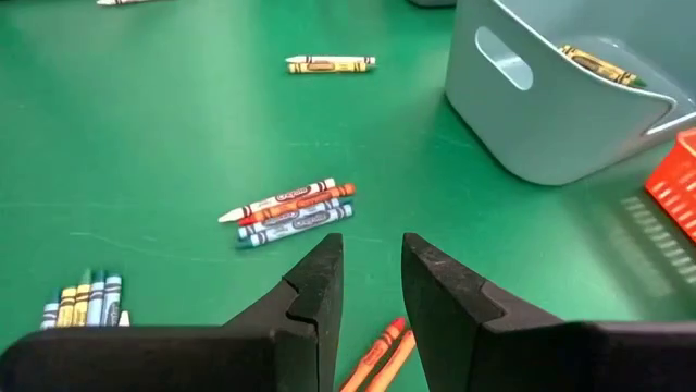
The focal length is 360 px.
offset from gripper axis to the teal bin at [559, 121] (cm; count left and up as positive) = [-12.8, +1.9]
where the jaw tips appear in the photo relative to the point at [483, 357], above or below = above
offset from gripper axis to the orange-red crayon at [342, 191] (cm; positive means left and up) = [+1.4, -4.2]
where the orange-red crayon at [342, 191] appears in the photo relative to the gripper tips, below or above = above
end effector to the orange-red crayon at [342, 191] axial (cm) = 16.8
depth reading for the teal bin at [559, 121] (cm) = 22.9
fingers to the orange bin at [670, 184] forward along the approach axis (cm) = 16.4
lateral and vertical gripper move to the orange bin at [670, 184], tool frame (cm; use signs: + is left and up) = [-24.3, -3.5]
